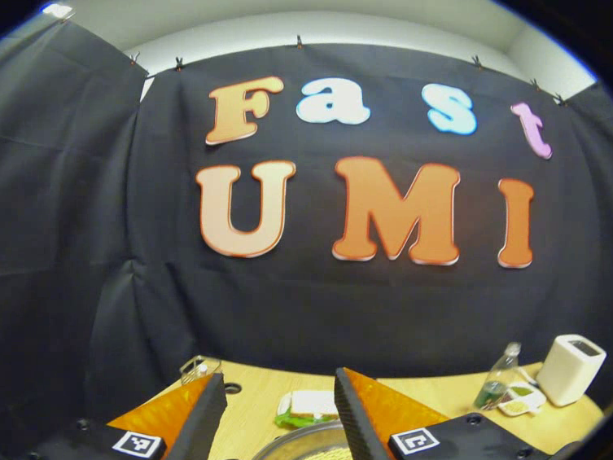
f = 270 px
Estimate depth: pixel [483, 308]. Give it in millimetres. Just the number. 592
Would you say pixel [70, 230] sits under 200mm away from the camera? No
I'd like the distance from the camera to pixel [453, 303]. Give it in millimetres. Just the number. 609
What distance separates pixel [431, 374] from the camera? Give it in millimetres. Just the number. 604
what depth is pixel [313, 297] at
Give it in millimetres. Just the number. 678
Please tell me the depth of pixel [367, 186] as seen from the camera. Give it in millimetres. Just the number. 664
Report the depth value at pixel [379, 120]. Give it in millimetres. Just the number. 675
